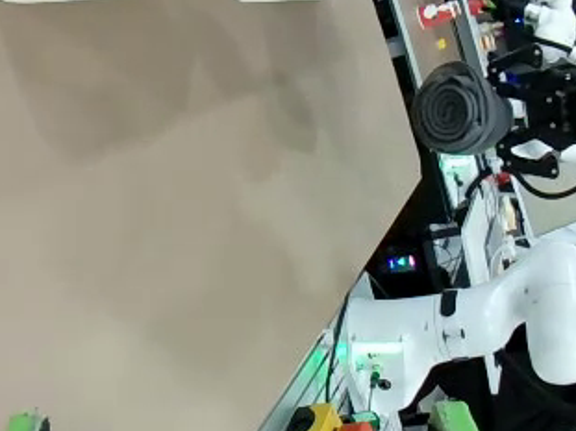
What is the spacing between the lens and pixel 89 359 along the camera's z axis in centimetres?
33.7

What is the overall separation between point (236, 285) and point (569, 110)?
367 millimetres

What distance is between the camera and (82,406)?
325mm

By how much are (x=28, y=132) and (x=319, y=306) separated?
0.367 meters

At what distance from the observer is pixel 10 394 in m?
0.283

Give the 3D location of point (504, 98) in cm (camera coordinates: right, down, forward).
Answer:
(21.3, -11.4, 63.0)

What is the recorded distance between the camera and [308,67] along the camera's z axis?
0.740m

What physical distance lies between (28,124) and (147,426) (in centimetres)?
18.2

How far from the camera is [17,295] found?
300mm

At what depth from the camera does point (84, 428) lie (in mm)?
322

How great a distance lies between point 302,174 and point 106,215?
306 millimetres

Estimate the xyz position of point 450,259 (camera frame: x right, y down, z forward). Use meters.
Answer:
(0.568, 0.151, 2.288)

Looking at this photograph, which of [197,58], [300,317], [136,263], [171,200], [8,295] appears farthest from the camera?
[300,317]

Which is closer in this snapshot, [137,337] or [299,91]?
[137,337]

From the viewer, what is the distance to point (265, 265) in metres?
0.545

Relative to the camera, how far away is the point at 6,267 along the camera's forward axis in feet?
0.976

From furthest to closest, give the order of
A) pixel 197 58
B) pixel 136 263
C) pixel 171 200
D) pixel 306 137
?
pixel 306 137
pixel 197 58
pixel 171 200
pixel 136 263

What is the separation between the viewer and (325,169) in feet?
2.348

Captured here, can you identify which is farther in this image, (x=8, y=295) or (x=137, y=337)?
(x=137, y=337)

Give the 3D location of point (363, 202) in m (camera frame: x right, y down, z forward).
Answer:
(0.093, -0.016, 0.819)

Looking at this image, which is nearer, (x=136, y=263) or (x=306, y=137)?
(x=136, y=263)

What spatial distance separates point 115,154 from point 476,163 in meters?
2.065

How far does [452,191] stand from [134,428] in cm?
188.7
